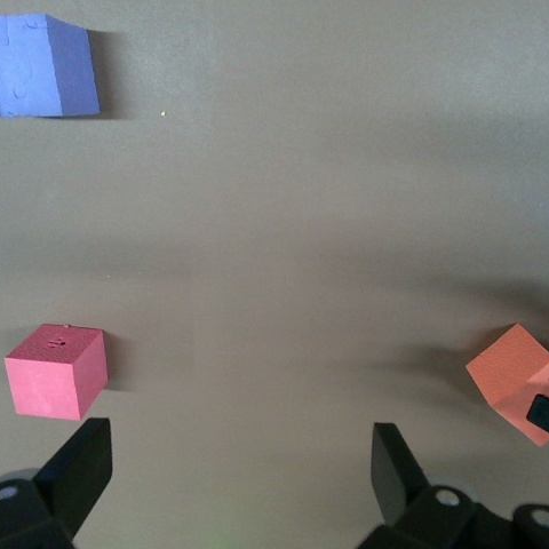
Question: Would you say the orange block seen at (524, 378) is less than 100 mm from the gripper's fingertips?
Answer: no

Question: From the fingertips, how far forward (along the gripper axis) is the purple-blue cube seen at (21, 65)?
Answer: approximately 133 mm

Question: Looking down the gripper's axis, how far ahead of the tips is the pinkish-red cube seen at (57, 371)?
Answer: approximately 203 mm

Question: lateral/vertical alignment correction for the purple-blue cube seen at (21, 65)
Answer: left: 149 mm, then up: 188 mm

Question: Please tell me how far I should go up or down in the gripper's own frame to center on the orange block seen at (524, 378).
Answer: down: 29 mm

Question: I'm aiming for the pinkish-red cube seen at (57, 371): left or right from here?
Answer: left

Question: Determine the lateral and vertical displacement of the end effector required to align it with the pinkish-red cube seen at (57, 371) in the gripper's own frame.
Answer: left: 168 mm, then down: 33 mm

